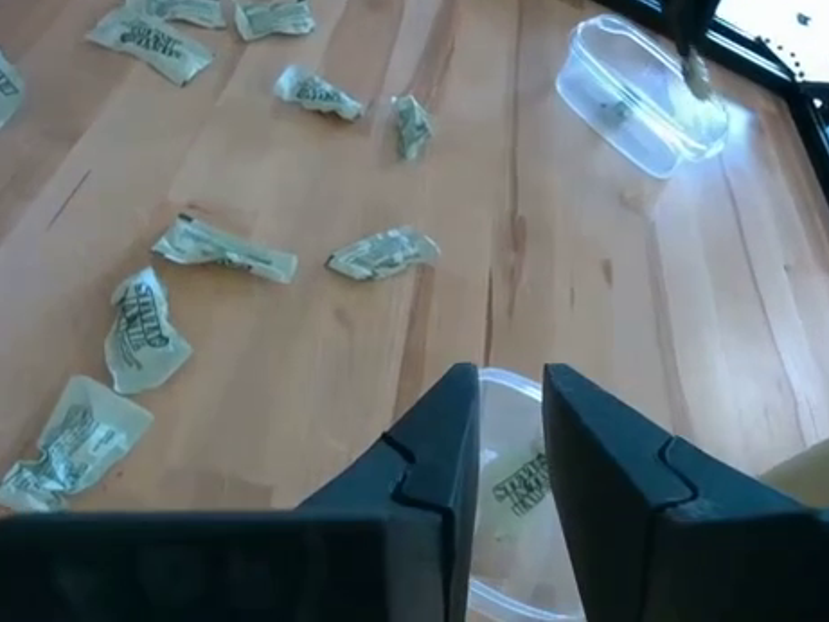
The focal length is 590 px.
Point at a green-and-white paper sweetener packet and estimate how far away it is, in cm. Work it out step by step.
Position in the image: (193, 243)
Opposite edges: (166, 233), (293, 280)
Size in the image = sqrt((293 - 166)^2 + (280 - 233)^2) = 135 px
Real size: about 6.1 cm
Distance from the camera = focal length * real size / size in the image = 590 * 6.1 / 135 = 26.7 cm
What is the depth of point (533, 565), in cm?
26.2
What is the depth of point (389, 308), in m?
0.30
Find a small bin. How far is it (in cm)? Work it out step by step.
Position in the image: (621, 85)
Opposite edges: (572, 36), (706, 157)
Size in the image = sqrt((706 - 572)^2 + (157 - 36)^2) = 181 px
Real size: about 14.0 cm
Distance from the camera = focal length * real size / size in the image = 590 * 14.0 / 181 = 45.6 cm
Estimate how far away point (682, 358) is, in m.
0.38
